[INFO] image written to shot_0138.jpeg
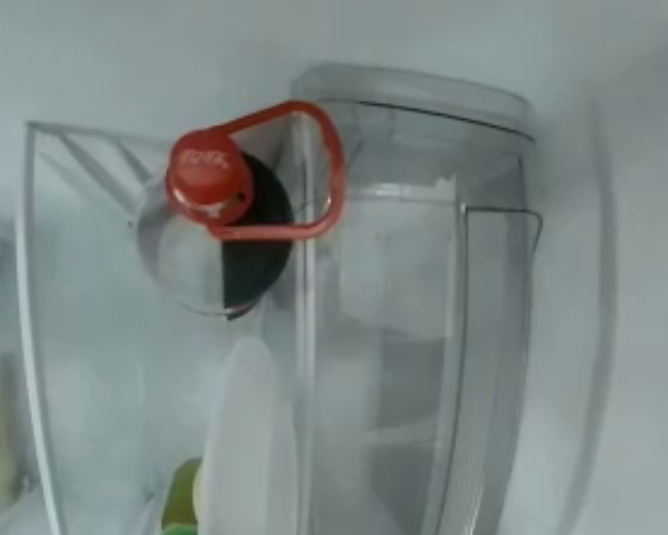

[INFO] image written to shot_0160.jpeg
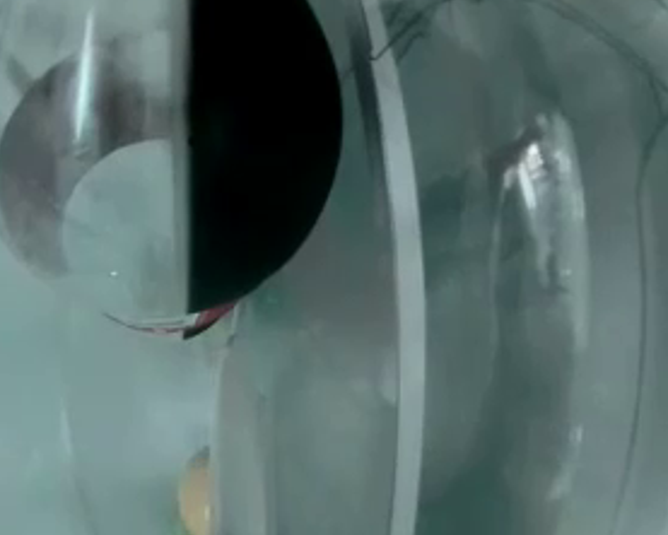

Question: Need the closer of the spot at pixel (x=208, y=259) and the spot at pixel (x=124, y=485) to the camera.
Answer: the spot at pixel (x=208, y=259)

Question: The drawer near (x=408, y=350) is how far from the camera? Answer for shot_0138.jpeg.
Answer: 203 millimetres

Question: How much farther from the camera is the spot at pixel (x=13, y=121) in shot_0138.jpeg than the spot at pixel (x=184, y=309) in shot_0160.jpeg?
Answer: 87 millimetres

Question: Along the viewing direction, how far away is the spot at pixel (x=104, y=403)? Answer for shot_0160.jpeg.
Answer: 280 millimetres

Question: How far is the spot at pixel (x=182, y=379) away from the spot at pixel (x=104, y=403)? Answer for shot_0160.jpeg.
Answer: 82 millimetres

